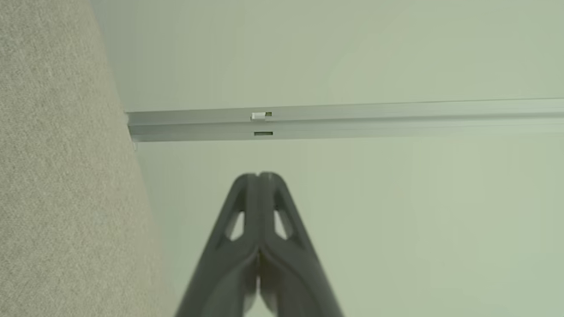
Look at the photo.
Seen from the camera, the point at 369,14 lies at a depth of 64.1 cm.
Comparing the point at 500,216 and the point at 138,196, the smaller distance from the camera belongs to the point at 138,196.
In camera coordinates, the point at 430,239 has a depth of 90.7 cm.
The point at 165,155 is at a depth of 78.8 cm.
